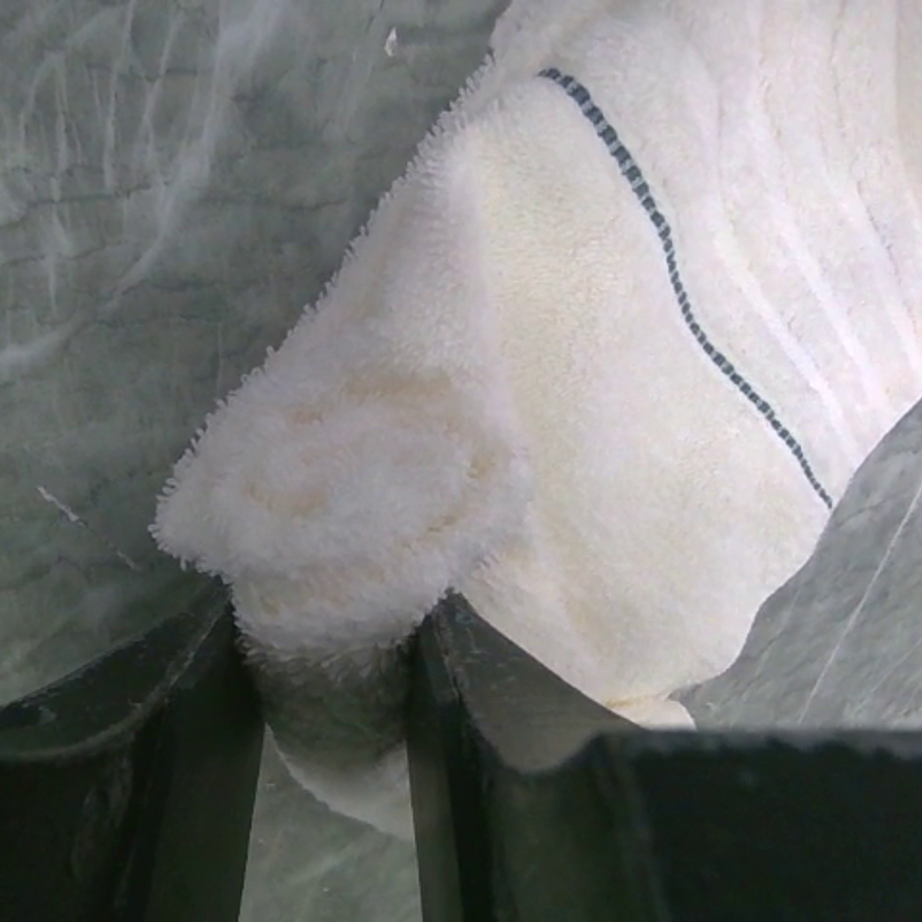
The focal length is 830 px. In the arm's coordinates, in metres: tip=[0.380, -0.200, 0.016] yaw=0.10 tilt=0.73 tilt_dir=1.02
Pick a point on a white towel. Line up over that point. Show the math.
White towel: pixel (634, 346)
Spot straight below the gripper: (308, 538)
Error right in the image ≈ 0.062 m
Error up in the image ≈ 0.036 m
Image right, in the arm's axes = (cos(yaw), sin(yaw)) = (cos(0.10), sin(0.10)) = (0.995, 0.100)
Image up, in the arm's axes = (-sin(yaw), cos(yaw)) = (-0.100, 0.995)
Move = error right × image right + error up × image up = 0.062 × (0.995, 0.100) + 0.036 × (-0.100, 0.995) = (0.058, 0.042) m
Target = tip + move = (0.380, -0.200) + (0.058, 0.042) = (0.438, -0.158) m
Distance to move = √(0.058² + 0.042²) = 0.072 m
Lined up to begin with (within 0.02 m)? 0.072 ≥ 0.02, so no
